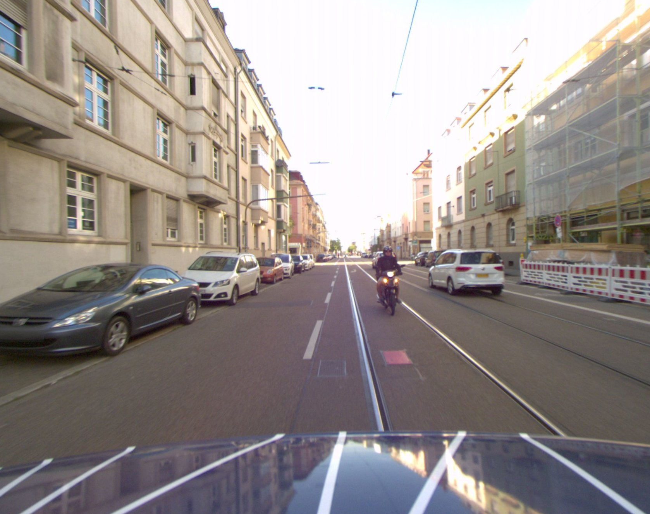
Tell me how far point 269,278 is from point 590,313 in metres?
14.4

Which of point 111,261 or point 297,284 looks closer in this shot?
point 111,261

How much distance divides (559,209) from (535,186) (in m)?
2.37

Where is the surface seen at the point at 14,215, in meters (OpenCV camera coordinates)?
(-7.03, -0.93, 8.42)

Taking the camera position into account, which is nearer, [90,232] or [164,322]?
[164,322]

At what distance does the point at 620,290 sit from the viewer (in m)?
9.80

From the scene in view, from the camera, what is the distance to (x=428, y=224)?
207ft

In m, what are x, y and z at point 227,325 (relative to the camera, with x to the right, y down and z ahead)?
(-2.38, 1.68, 8.83)

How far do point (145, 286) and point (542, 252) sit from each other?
1595 cm

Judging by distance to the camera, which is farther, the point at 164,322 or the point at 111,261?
the point at 111,261

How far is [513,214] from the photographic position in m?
25.4

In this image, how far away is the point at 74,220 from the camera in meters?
10.4

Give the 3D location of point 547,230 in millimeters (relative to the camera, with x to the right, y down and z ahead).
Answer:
(13481, -1618, 20565)

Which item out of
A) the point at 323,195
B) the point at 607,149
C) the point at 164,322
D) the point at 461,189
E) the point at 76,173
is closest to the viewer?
the point at 164,322

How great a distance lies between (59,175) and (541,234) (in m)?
24.2

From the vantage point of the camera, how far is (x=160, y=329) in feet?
23.1

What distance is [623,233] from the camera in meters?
15.2

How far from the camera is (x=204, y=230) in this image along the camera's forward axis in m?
19.7

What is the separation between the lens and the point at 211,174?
59.0 ft

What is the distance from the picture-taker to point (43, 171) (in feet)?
30.2

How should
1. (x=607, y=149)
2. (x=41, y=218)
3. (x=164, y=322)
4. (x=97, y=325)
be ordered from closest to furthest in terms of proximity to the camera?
(x=97, y=325), (x=164, y=322), (x=41, y=218), (x=607, y=149)

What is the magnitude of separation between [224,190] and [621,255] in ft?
59.5

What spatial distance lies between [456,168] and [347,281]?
80.8ft
